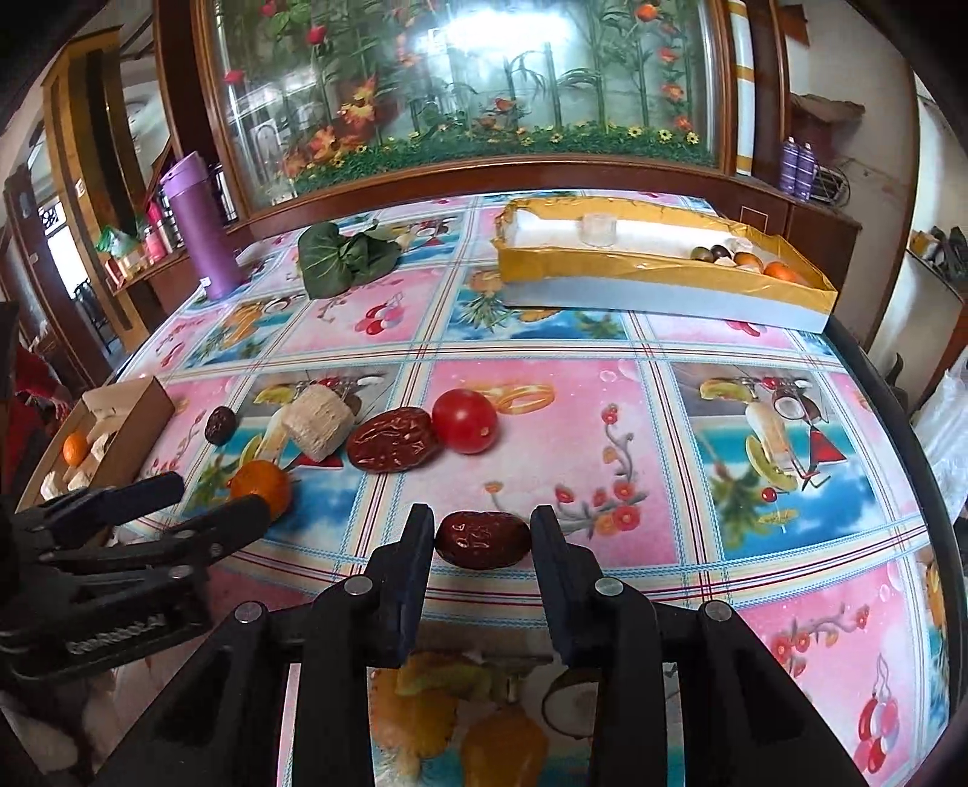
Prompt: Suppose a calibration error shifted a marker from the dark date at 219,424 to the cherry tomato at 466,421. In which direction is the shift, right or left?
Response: right

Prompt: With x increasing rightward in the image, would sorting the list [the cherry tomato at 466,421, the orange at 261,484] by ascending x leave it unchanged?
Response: no

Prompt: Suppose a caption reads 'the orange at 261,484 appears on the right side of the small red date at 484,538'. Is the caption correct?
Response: no

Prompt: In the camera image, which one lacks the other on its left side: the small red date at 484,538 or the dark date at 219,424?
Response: the dark date

